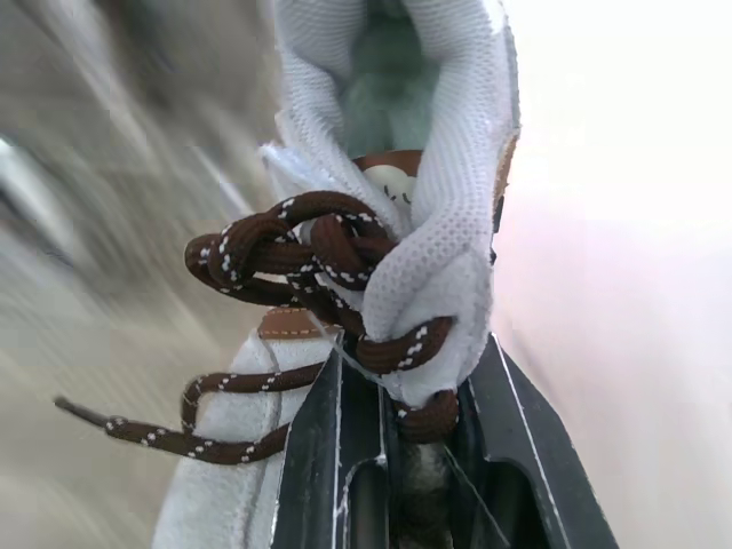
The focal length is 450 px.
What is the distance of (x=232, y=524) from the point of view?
75 millimetres

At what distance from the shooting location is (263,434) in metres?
0.09

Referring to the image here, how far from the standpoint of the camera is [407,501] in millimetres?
68

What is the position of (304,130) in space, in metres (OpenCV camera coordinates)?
(-0.009, -0.023, 0.070)

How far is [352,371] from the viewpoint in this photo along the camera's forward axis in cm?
6.9

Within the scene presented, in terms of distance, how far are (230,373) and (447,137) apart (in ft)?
0.22

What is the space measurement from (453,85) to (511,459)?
54 millimetres

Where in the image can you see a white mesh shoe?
(440, 219)

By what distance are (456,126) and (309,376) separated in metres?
0.06

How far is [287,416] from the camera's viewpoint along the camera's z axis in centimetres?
9.0

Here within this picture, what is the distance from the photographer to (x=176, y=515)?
0.08m

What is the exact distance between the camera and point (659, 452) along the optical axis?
0.813ft

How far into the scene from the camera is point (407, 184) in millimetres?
71

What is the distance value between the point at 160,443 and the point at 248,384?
0.066 feet

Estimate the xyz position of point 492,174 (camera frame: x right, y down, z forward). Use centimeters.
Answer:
(1.8, -1.4, 6.3)
